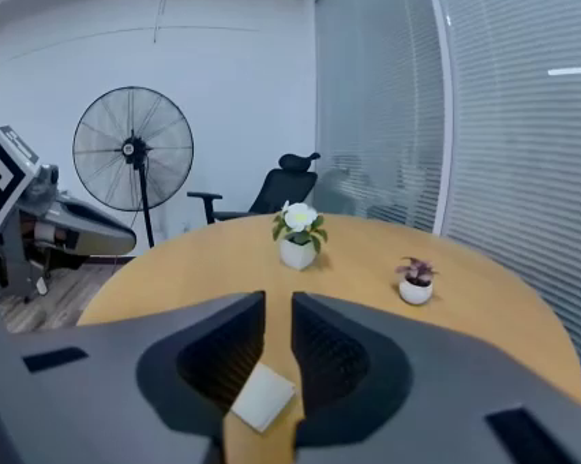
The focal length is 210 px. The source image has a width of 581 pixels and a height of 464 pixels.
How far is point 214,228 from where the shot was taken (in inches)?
27.49

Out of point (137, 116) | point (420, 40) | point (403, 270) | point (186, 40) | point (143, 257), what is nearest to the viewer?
point (403, 270)

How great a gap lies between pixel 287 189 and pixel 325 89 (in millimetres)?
822

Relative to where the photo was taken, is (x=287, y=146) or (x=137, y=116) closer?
(x=137, y=116)

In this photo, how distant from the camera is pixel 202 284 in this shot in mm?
406

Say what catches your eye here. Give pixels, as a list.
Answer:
- case (263,396)

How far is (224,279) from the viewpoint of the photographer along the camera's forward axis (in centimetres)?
43.1

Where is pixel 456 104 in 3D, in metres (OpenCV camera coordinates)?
(0.598, -0.415, 0.522)

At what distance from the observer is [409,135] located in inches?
29.89

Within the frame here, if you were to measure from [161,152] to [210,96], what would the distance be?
2.223ft

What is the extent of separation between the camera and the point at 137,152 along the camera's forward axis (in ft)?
3.303

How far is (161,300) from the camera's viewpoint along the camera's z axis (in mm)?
341

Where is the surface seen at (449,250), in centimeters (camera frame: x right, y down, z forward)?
(50.1, 7.7, 57.3)

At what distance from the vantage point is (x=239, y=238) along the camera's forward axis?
63.4 cm

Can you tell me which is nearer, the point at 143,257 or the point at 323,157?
the point at 143,257

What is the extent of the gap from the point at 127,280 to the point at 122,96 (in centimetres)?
121.1

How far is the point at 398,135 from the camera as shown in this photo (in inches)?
32.09

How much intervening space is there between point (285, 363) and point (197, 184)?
1.598 metres
